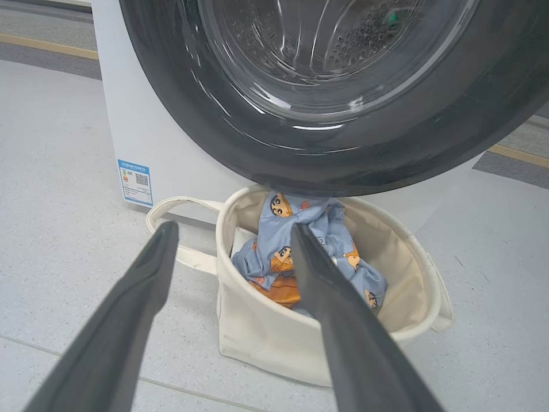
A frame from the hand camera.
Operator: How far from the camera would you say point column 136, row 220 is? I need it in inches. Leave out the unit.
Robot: 26.2
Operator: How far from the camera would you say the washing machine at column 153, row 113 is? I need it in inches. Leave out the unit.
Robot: 19.3
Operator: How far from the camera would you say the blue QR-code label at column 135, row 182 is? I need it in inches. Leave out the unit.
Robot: 24.0
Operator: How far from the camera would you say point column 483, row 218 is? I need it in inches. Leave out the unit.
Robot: 40.2
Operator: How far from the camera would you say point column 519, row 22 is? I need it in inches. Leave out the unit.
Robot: 12.8
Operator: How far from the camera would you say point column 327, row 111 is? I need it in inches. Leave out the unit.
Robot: 18.1
